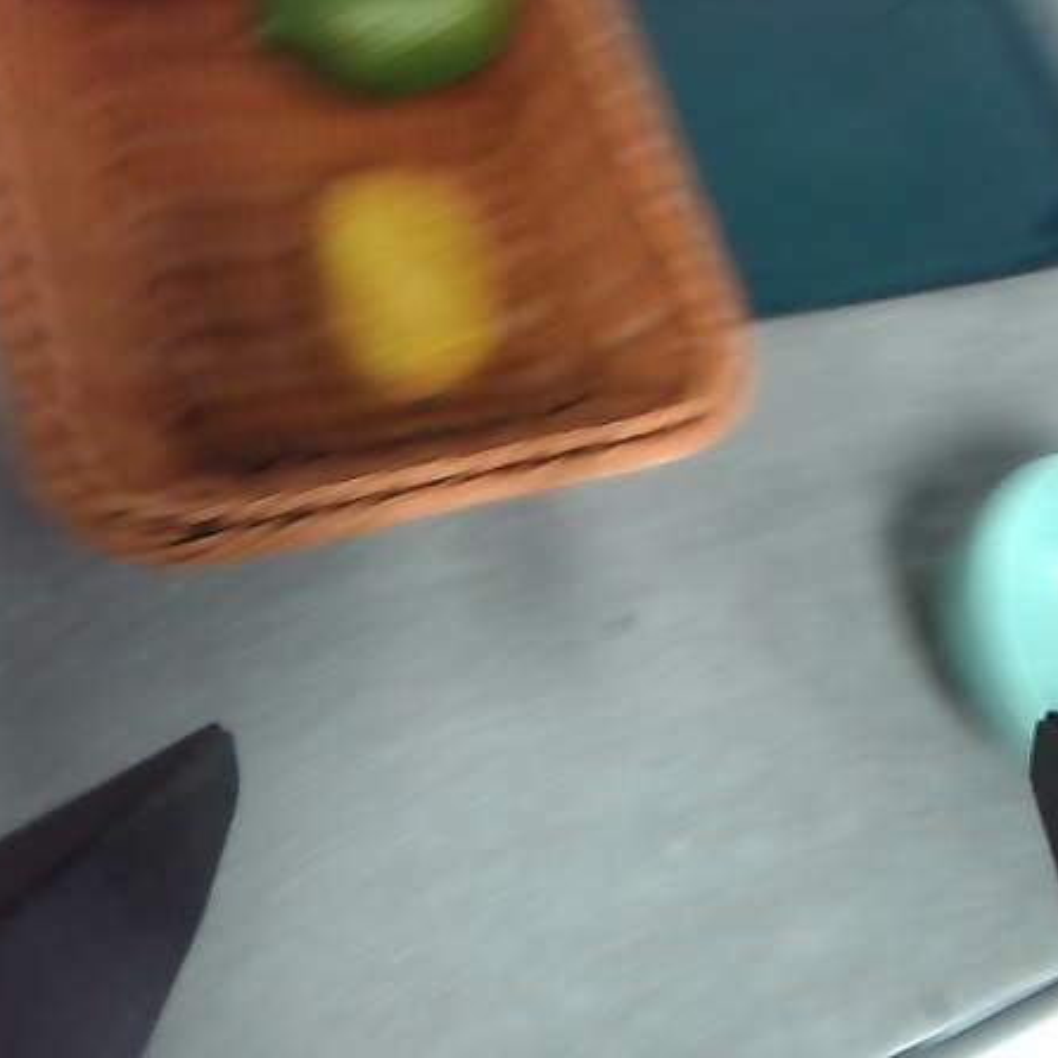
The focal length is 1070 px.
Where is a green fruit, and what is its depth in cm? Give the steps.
Location: (387, 3)
Endpoints: (264, 7), (511, 7)
Size in the image = 511 - 264 = 247 px
Actual size ≈ 7.7 cm
Distance = focal length × actual size / size in the image = 1070 × 7.7 / 247 = 33.4 cm
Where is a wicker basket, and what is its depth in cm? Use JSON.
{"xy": [143, 157], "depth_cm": 33.9}
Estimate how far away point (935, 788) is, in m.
0.375
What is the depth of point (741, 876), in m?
0.342
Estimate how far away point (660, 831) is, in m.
0.338
